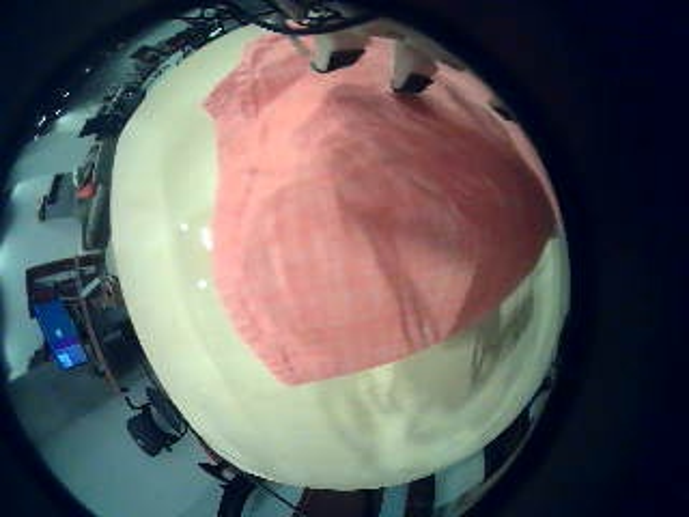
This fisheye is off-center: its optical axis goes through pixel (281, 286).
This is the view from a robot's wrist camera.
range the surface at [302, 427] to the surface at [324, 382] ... 5.6 centimeters
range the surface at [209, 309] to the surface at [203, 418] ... 17.9 centimeters
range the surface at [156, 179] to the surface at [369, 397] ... 23.2 centimeters
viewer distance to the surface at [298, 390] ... 9.0 centimeters
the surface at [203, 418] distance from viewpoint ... 16.0 centimeters
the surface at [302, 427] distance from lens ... 9.8 centimeters
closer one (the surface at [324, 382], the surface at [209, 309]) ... the surface at [324, 382]
